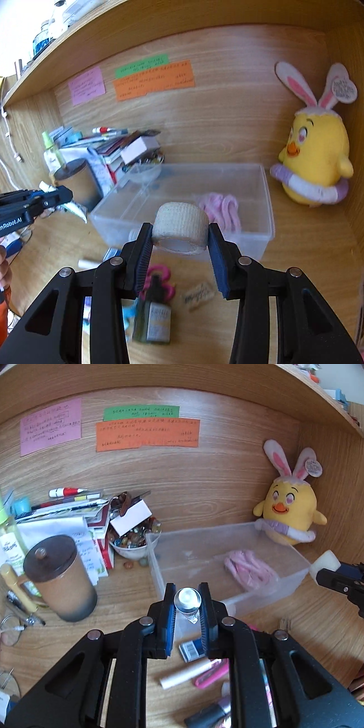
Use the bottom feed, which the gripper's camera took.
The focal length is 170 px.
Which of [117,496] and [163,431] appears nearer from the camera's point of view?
[163,431]

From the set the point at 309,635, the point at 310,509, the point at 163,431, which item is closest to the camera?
the point at 309,635

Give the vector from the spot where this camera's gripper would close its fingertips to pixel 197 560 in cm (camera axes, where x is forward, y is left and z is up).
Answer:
(21.1, -2.7, 0.5)

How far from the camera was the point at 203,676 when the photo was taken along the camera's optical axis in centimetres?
17.0

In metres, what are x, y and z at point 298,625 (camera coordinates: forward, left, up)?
(0.223, -0.200, -0.139)

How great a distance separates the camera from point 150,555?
0.801 ft

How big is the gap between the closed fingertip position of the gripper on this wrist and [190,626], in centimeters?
9.9

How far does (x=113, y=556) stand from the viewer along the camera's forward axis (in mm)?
329

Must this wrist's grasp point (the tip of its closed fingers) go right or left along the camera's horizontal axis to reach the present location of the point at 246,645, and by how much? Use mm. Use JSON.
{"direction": "right", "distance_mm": 20}

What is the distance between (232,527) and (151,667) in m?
0.284

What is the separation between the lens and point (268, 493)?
41.1 cm

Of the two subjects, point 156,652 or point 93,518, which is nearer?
point 156,652

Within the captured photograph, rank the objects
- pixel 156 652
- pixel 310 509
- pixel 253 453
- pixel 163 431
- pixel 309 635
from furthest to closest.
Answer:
pixel 253 453 > pixel 310 509 > pixel 163 431 > pixel 309 635 > pixel 156 652

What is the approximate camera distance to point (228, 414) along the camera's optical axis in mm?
286

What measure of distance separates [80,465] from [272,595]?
0.421 meters

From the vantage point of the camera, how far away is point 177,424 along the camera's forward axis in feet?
0.922

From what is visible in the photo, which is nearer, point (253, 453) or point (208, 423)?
point (208, 423)

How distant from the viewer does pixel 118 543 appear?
0.299 meters

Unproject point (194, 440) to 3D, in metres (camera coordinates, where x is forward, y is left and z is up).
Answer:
(0.312, -0.026, 0.222)

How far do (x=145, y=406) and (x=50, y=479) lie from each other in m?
0.238

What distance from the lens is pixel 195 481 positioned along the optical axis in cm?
37.0

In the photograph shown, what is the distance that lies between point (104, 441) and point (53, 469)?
12.1 centimetres

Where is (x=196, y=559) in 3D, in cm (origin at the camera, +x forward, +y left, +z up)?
(34.3, -2.9, -2.7)

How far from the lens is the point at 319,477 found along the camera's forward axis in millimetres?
326

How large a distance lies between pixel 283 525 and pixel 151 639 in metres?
0.374

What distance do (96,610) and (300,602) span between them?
14.60 inches

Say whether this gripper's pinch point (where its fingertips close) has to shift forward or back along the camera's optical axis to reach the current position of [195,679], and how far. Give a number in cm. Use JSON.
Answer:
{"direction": "forward", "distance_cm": 3.7}
